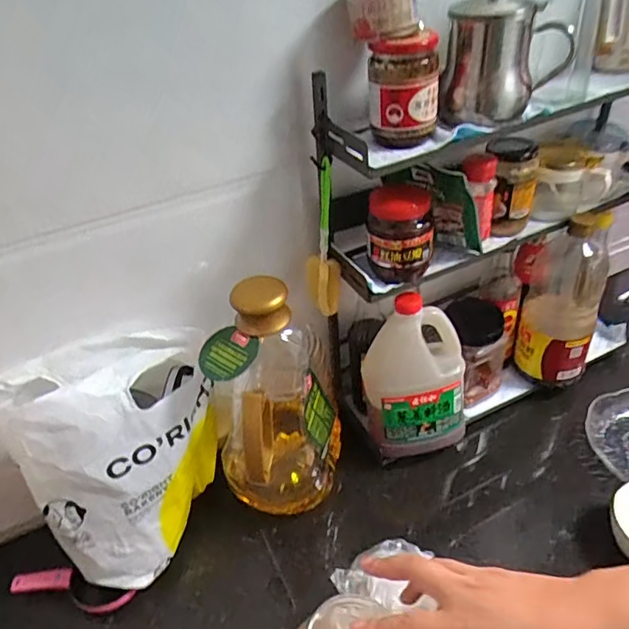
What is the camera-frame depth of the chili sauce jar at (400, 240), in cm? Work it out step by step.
Opposite edges: (400, 184), (400, 284)
Physical size parallel to the image plane ≈ 12.4 cm
Size in the image = 284 − 184 = 100 px
Focal length ≈ 540 px
Depth = focal length × physical size / size in the image = 540 × 12.4 / 100 = 67.0 cm
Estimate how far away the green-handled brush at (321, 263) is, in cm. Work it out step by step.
Opposite edges: (320, 158), (332, 316)
Physical size parallel to the image plane ≈ 20.0 cm
Size in the image = √((332 − 320)² + (316 − 158)²) = 158 px
Depth = focal length × physical size / size in the image = 540 × 20.0 / 158 = 68.4 cm
